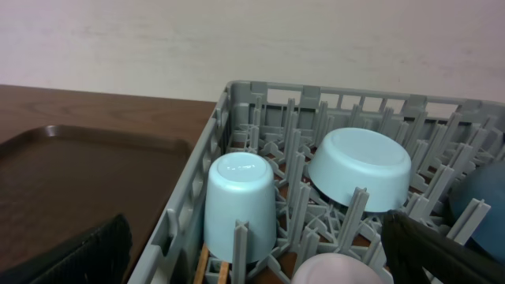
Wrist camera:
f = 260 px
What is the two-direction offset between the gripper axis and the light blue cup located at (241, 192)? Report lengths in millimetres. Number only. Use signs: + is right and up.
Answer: -8, -53
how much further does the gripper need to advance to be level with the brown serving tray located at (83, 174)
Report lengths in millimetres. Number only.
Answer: 238
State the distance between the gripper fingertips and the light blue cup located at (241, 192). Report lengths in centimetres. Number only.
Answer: 11.3
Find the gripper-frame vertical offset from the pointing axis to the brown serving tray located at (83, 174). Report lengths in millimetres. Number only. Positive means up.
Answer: -125
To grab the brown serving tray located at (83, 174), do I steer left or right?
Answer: left
